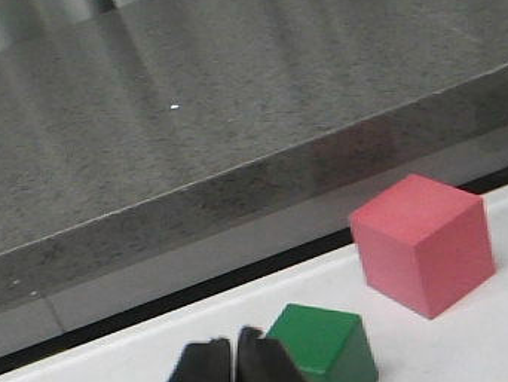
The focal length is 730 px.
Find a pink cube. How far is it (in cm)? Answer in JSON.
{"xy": [424, 241], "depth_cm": 43.6}
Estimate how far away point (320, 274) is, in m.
0.537
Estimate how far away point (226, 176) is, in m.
0.507
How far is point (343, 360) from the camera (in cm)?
39.7
